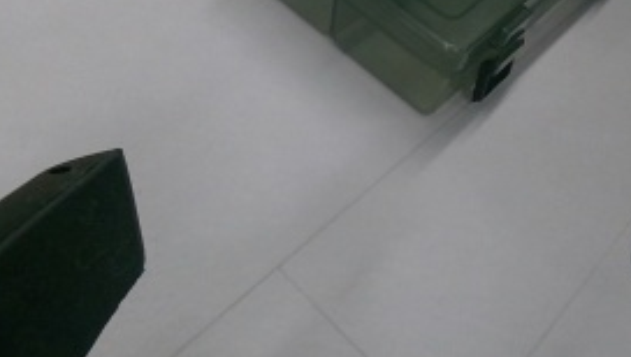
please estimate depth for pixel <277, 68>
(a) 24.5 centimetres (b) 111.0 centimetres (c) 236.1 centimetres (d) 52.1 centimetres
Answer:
a
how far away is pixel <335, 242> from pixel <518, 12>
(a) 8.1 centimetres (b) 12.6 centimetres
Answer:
b
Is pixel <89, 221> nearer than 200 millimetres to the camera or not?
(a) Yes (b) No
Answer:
a
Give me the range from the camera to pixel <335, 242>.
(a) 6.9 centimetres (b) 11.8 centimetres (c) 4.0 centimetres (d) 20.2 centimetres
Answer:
d
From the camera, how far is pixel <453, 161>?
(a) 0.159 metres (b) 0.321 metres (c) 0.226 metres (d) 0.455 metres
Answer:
c
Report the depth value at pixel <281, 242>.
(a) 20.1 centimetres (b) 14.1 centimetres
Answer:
a
